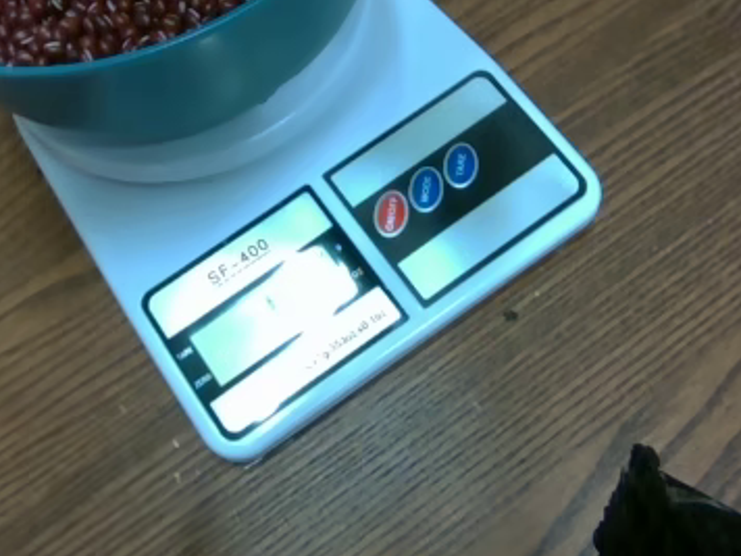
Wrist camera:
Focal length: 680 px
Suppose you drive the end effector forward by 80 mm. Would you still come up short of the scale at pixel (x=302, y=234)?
yes
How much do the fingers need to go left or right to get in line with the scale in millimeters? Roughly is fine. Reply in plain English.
The side offset from the fingertips to the scale works out to 2 mm to the right.
